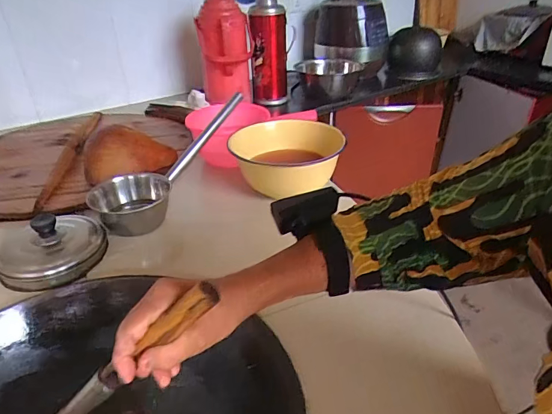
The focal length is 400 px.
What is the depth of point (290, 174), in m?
0.830
